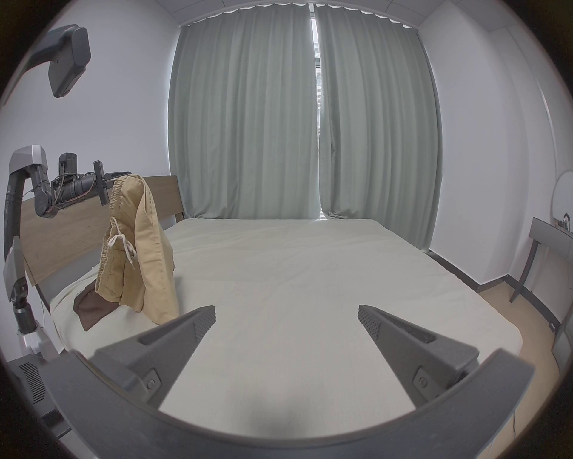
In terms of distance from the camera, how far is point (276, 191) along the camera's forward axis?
4.633ft

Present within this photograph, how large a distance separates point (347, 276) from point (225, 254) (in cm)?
60.1

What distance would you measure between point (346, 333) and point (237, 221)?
1253 millimetres

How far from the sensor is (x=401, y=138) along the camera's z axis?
3.650 ft

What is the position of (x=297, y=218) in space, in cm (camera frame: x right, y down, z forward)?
(10.4, -10.6, 149.2)

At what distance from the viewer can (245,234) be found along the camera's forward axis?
3.491ft

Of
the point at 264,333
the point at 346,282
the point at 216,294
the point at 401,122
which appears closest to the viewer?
the point at 264,333

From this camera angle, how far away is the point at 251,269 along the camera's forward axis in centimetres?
64.4

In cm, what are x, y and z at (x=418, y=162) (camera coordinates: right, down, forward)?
(130.7, -66.1, 115.9)

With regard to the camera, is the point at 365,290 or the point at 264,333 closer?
the point at 264,333

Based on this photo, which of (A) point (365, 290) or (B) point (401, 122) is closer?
(A) point (365, 290)

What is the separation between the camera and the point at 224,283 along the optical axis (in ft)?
1.796

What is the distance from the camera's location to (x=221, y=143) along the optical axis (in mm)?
1291

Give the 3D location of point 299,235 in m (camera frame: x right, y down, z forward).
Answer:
(0.088, 0.040, 1.019)

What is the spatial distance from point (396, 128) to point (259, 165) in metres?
1.341

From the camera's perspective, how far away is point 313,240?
94.0 centimetres

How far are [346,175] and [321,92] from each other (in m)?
0.783

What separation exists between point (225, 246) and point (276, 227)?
46.5cm

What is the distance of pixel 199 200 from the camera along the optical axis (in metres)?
1.456

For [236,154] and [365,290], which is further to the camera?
[236,154]

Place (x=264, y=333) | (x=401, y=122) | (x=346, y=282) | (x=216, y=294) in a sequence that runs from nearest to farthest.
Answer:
1. (x=264, y=333)
2. (x=216, y=294)
3. (x=346, y=282)
4. (x=401, y=122)

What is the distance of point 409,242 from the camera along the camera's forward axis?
140.9cm

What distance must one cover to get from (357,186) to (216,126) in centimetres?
144.0
